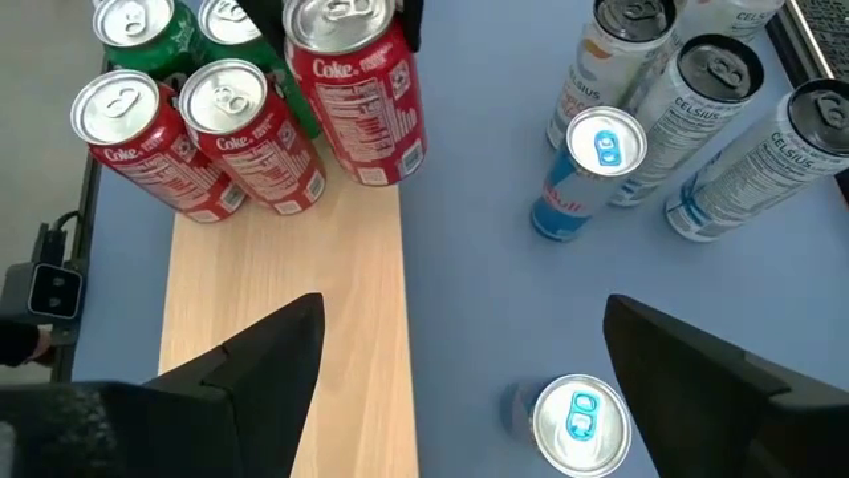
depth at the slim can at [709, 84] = 26.8 centimetres
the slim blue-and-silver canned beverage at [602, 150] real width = 4.8 centimetres
